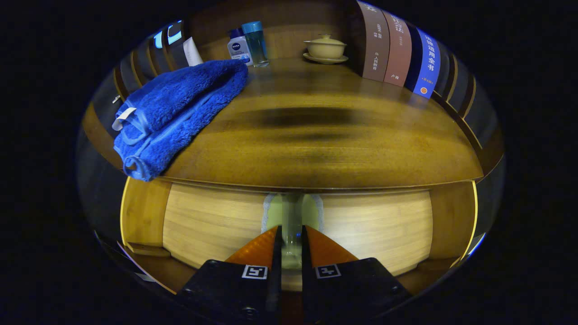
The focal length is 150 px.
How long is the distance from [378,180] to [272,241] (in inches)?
3.64

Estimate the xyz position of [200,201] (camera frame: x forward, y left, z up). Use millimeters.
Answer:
(199, 148, -61)

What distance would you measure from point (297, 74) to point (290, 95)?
0.075 meters

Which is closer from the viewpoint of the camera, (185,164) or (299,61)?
(185,164)

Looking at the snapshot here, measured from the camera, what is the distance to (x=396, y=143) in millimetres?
94

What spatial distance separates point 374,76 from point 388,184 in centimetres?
19.6

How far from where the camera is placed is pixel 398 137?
0.097 meters

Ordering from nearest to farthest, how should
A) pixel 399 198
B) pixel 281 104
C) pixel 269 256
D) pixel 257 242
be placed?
pixel 269 256 < pixel 257 242 < pixel 281 104 < pixel 399 198

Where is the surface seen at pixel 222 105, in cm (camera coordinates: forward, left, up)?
(13.5, 7.6, 7.9)

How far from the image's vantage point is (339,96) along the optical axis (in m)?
0.132

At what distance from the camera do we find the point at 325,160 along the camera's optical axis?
3.62 inches

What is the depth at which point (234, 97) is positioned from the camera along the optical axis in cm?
15.2

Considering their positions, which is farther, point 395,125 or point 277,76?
point 277,76

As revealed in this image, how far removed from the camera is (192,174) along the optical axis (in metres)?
0.097

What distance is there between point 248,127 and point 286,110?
0.038 metres

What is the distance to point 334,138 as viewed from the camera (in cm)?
10.1

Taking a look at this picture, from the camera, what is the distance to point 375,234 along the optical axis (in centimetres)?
15.7
